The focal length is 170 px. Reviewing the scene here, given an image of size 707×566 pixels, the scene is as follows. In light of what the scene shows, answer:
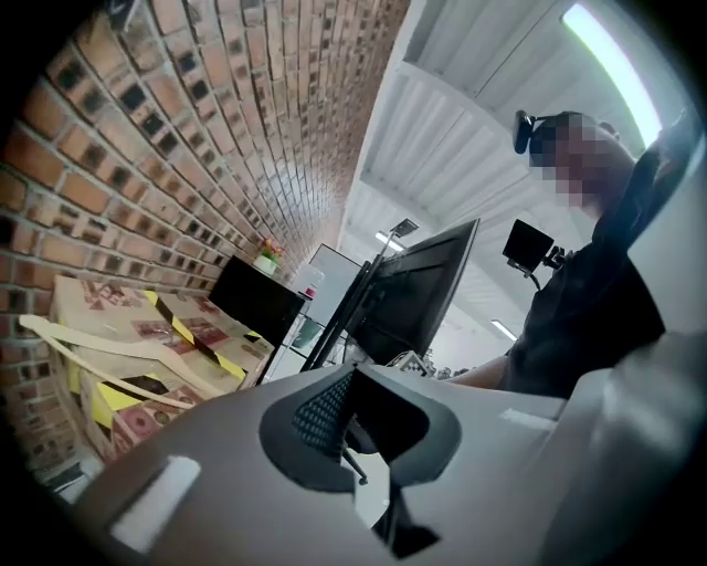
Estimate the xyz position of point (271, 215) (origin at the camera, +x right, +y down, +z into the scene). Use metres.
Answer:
(-0.415, -0.351, 0.781)

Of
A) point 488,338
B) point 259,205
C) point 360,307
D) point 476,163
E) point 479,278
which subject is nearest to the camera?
point 259,205

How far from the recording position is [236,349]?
42.6 cm

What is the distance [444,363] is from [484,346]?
124.3 cm

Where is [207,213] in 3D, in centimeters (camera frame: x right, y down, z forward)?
(-46.1, -22.0, 41.2)

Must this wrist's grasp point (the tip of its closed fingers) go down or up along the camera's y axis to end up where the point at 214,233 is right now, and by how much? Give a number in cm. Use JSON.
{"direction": "up", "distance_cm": 23.0}

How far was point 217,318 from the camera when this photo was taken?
1.661ft

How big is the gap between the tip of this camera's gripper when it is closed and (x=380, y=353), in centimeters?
54.5

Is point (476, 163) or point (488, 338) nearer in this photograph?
point (476, 163)

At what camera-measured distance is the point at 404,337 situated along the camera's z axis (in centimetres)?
55.3

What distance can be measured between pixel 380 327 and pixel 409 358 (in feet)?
1.374

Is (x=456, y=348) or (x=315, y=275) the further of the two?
(x=456, y=348)

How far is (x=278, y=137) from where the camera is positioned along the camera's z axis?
1.563 feet

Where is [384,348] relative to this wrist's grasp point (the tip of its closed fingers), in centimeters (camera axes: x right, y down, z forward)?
(11.9, 19.7, 48.5)

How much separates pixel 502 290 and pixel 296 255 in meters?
3.197

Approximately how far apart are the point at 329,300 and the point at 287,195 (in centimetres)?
136.1

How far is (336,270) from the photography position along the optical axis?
2.024 metres

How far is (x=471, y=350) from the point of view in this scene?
12.600 ft

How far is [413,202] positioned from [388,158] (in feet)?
2.339

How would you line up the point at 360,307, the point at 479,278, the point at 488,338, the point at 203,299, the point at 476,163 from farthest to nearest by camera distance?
the point at 488,338 > the point at 479,278 > the point at 476,163 > the point at 360,307 > the point at 203,299

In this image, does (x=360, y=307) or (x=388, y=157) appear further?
(x=388, y=157)

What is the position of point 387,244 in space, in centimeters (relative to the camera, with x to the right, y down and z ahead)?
(24.2, -25.4, 109.3)

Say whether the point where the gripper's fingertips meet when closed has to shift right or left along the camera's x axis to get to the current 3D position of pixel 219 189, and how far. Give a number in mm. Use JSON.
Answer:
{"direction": "left", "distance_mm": 425}

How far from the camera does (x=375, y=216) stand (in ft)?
9.560

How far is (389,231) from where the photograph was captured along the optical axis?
10.314 ft

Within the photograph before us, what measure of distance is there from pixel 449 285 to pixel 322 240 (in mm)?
1959

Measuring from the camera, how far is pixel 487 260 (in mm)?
2211
